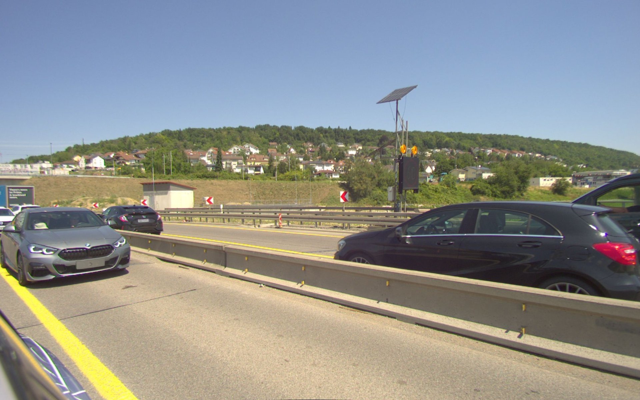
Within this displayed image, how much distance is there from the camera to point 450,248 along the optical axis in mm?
4343

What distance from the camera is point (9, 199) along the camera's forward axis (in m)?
36.4

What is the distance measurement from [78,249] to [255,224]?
16250 millimetres

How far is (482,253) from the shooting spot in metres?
4.17

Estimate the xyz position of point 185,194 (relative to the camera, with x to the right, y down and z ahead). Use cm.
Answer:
(-2045, -67, 5232)

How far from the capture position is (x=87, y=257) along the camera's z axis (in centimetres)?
720

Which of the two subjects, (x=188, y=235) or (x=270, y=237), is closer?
(x=270, y=237)

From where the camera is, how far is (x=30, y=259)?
21.7 ft

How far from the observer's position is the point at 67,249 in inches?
273

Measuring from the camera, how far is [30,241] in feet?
22.5

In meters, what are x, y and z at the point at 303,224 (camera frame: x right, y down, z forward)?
(-0.71, 1.56, 20.61)

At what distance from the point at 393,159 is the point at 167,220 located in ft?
33.1

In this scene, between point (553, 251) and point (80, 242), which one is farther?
point (80, 242)

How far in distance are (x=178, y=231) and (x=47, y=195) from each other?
7794 centimetres

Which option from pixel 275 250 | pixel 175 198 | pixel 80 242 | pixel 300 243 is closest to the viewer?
pixel 80 242

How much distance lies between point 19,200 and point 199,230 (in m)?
32.1

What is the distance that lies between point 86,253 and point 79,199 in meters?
86.8

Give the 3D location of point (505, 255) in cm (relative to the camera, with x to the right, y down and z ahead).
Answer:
(222, 64, 388)

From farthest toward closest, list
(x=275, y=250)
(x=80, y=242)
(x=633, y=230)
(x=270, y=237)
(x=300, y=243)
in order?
(x=270, y=237) → (x=300, y=243) → (x=275, y=250) → (x=80, y=242) → (x=633, y=230)

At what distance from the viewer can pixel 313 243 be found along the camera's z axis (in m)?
12.1

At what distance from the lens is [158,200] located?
50.7m

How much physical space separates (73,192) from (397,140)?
8891 cm

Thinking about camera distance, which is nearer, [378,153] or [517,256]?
[517,256]
